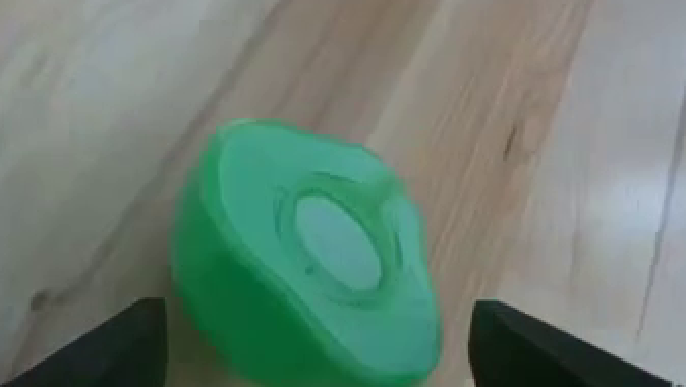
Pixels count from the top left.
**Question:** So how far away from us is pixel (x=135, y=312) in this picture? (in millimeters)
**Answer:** 95 millimeters

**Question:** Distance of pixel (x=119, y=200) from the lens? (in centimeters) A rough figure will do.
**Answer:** 11 centimeters

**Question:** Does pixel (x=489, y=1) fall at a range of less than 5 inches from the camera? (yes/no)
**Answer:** no

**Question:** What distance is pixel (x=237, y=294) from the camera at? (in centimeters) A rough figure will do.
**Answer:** 9 centimeters

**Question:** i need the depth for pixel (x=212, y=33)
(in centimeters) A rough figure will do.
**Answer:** 13 centimeters

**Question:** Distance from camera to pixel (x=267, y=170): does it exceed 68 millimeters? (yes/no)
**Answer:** yes

